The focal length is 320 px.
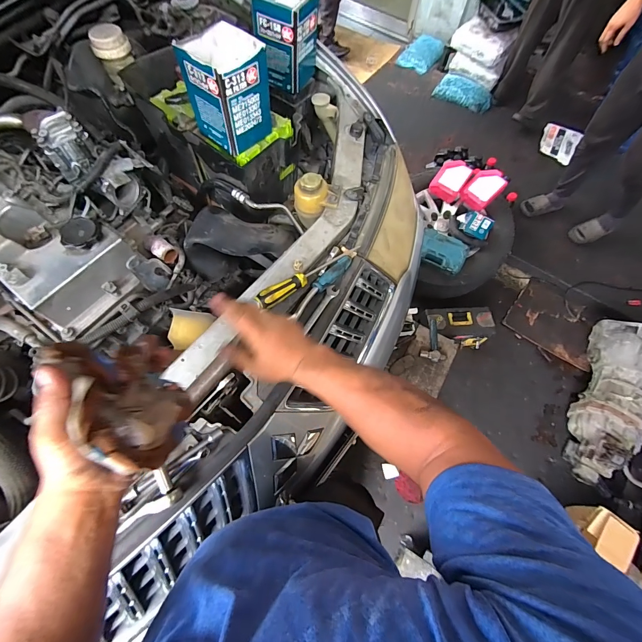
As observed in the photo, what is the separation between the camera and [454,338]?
1629mm

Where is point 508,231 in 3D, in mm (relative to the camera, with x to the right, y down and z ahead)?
(984, -470, 1677)

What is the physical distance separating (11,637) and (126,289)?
0.508m

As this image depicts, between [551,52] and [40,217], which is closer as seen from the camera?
[40,217]

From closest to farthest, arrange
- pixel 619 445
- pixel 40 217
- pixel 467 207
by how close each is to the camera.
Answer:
pixel 40 217, pixel 619 445, pixel 467 207

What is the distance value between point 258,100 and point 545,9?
2205mm

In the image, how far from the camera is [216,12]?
2.525 feet

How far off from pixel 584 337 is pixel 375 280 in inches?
67.25

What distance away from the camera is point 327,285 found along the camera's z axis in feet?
2.052

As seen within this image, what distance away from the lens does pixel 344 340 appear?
0.679m

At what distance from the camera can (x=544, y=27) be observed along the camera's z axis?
6.004 ft

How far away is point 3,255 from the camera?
1.744 feet

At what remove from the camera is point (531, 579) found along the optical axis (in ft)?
0.608

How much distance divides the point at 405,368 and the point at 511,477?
1157 millimetres

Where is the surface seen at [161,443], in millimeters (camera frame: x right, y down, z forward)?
(-159, 122, 319)

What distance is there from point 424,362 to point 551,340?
3.041 ft

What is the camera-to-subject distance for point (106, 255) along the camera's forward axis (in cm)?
56.3

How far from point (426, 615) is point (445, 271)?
5.225 feet

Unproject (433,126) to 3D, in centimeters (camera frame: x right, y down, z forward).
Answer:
(80.1, -138.4, 227.5)

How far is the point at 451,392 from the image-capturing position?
1682 mm

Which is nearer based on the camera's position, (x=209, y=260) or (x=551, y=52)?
(x=209, y=260)

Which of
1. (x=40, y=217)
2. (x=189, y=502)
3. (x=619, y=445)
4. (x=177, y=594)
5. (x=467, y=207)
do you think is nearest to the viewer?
(x=177, y=594)

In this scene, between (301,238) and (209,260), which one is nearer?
(301,238)
